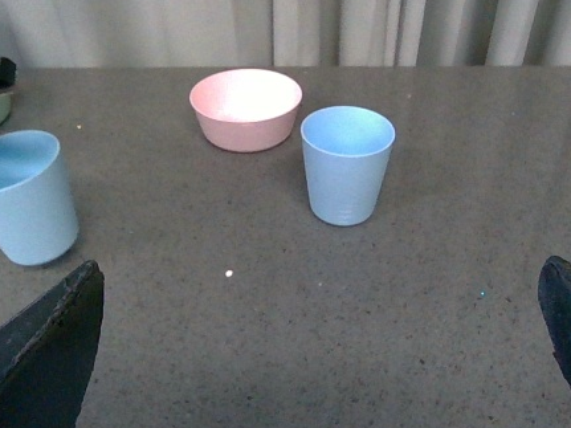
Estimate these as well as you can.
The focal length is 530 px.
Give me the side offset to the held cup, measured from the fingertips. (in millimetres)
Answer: left 182 mm
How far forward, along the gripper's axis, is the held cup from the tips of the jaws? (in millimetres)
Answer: 219 mm
